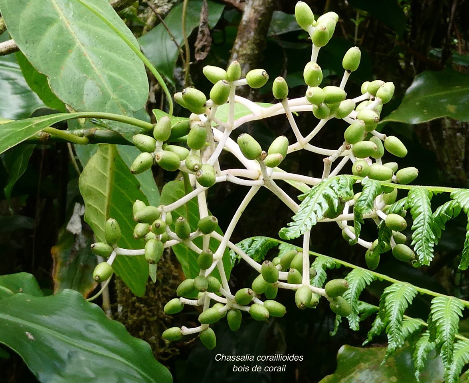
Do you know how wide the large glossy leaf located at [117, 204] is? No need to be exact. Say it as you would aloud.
Four centimetres.
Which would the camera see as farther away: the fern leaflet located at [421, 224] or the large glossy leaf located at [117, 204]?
The large glossy leaf.
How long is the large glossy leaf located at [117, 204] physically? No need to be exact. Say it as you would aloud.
Ten centimetres.
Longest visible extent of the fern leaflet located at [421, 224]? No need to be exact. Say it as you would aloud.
Four centimetres.
